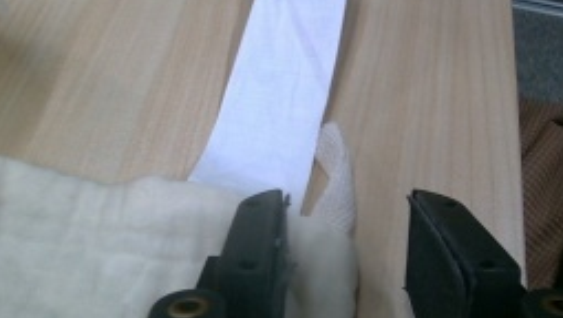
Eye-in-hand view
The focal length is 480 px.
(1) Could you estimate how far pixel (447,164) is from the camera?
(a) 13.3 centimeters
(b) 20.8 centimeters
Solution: a
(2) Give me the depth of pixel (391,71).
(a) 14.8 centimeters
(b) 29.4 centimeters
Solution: a
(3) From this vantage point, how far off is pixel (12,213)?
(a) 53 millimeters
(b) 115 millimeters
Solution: b
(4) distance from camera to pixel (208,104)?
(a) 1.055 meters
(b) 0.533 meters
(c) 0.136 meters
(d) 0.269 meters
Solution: c
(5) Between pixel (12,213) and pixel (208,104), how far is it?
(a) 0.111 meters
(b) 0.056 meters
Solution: b
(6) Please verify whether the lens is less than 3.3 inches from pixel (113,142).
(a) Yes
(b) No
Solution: b
